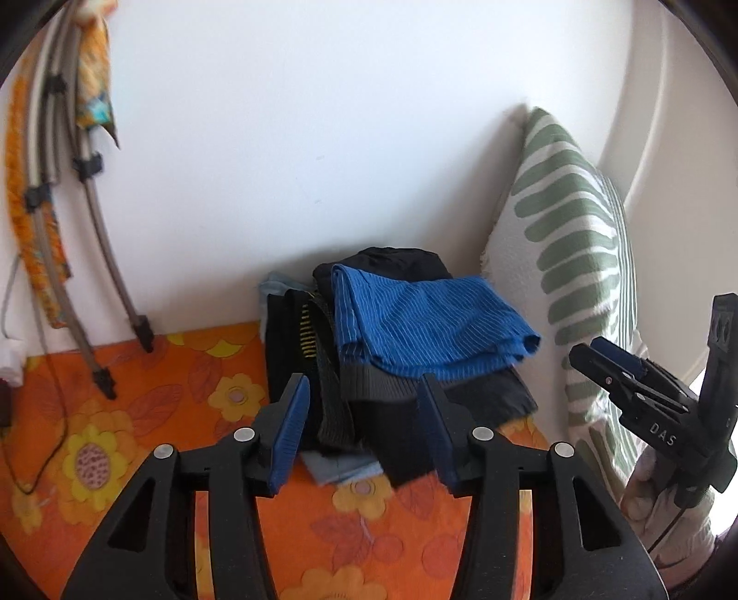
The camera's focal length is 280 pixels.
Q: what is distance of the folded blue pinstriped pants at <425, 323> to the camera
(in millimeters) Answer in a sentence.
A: The folded blue pinstriped pants at <425, 323> sits 267 mm from the camera.
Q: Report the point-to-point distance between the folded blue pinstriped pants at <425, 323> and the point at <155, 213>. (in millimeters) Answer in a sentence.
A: The folded blue pinstriped pants at <425, 323> and the point at <155, 213> are 301 mm apart.
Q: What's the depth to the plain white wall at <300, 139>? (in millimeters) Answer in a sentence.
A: In this image, the depth of the plain white wall at <300, 139> is roughly 256 mm.
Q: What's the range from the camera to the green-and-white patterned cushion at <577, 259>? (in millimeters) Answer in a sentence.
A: The green-and-white patterned cushion at <577, 259> has a depth from the camera of 329 mm.
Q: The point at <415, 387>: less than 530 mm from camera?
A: Yes.
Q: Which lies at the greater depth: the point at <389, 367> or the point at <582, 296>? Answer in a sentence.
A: Measured from the camera, the farther of the point at <389, 367> and the point at <582, 296> is the point at <582, 296>.
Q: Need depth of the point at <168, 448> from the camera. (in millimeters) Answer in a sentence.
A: The point at <168, 448> sits 61 mm from the camera.
